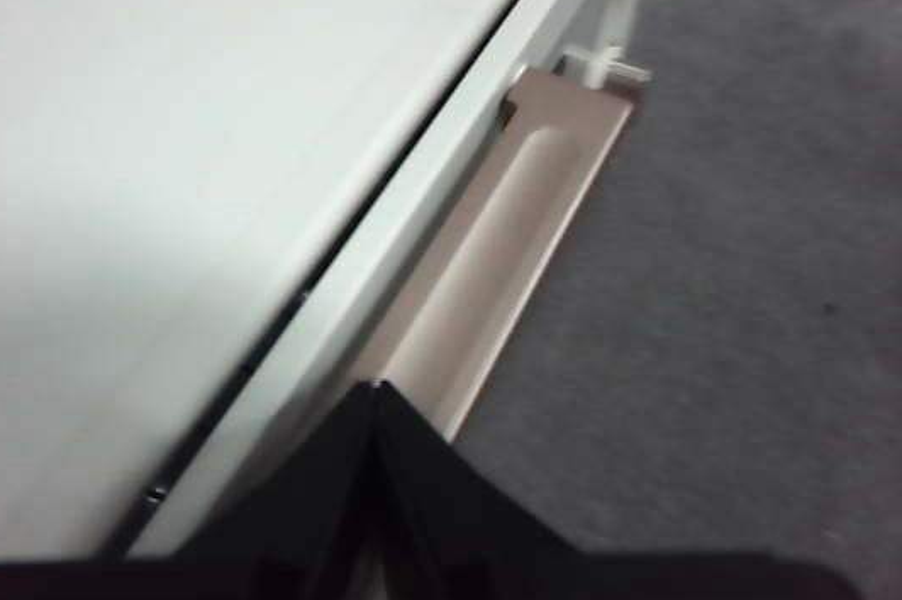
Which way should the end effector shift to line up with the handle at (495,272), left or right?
right
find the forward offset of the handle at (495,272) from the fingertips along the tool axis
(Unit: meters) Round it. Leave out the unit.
0.03
